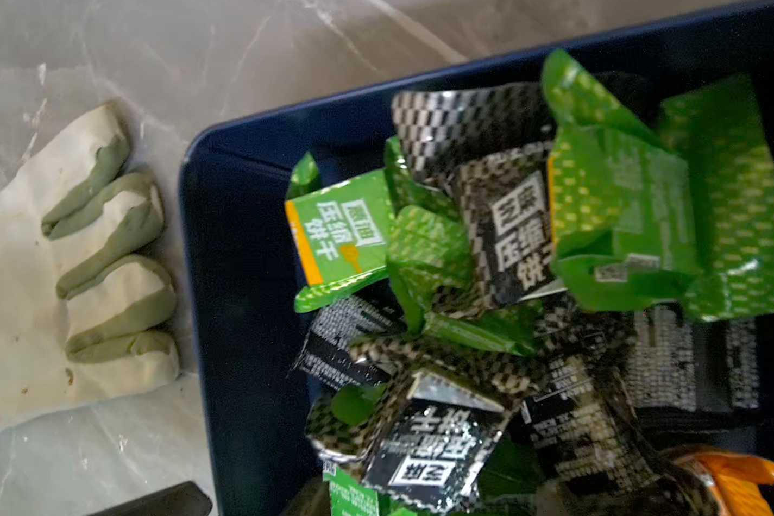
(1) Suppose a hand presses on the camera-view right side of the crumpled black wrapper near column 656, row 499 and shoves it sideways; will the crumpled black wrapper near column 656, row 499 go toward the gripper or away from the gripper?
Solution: toward the gripper
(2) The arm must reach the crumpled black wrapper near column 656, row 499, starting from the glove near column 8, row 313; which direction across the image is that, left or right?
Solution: right
